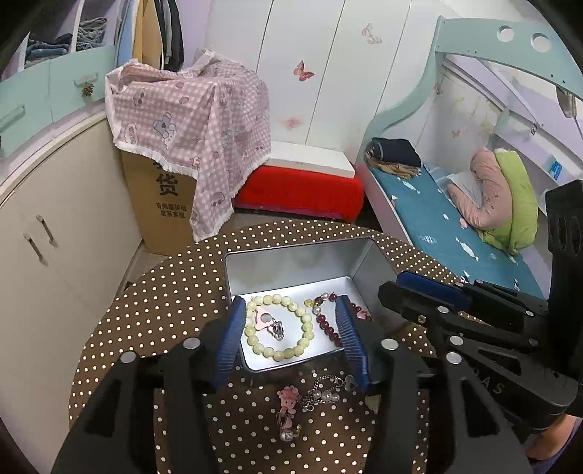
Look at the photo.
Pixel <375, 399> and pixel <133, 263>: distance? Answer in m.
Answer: 1.199
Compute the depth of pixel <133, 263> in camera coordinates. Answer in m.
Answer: 0.953
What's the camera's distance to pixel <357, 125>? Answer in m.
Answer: 1.321
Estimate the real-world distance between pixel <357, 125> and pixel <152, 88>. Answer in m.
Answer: 1.248
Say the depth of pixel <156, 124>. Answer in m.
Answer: 0.581
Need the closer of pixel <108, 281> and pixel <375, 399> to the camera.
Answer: pixel <375, 399>
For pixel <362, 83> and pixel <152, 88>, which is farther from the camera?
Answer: pixel <362, 83>
